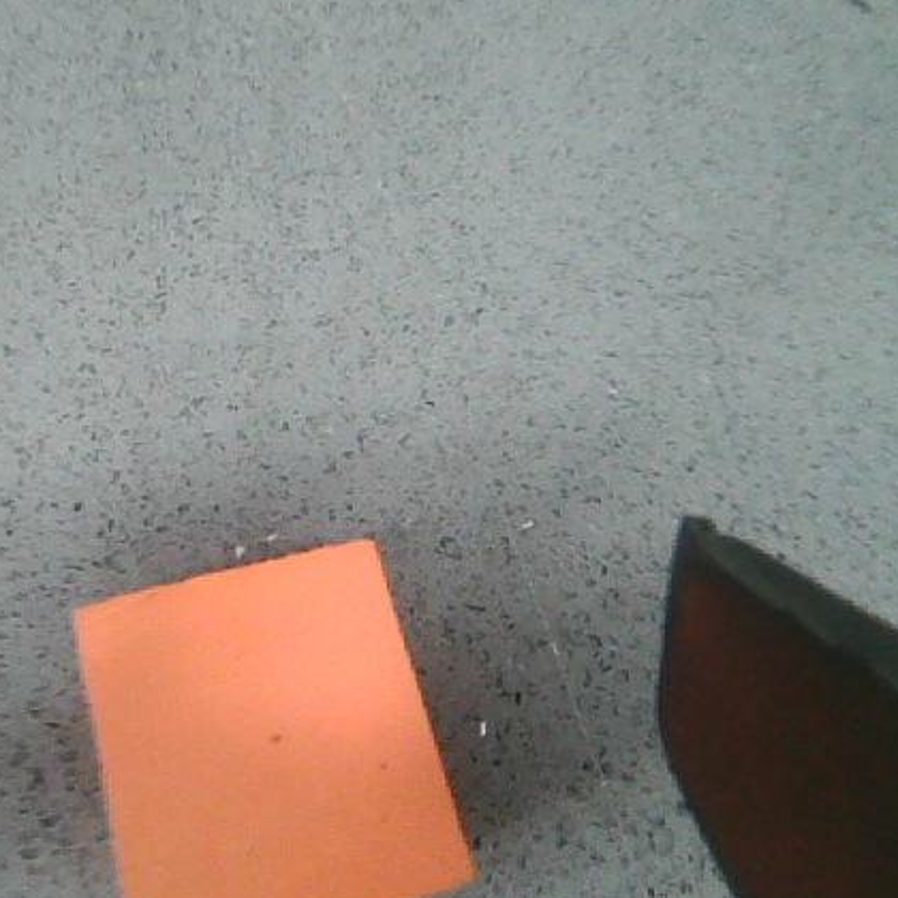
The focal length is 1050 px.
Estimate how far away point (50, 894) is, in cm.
22.4
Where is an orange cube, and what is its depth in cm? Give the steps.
Pixel: (279, 796)
Edge pixels: (105, 785), (424, 713)
Apparent size = sqrt((424 - 105)^2 + (785 - 713)^2) = 327 px
Real size: about 5.8 cm
Depth = focal length * real size / apparent size = 1050 * 5.8 / 327 = 18.6 cm
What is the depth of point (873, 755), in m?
0.072
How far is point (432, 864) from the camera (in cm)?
18.0
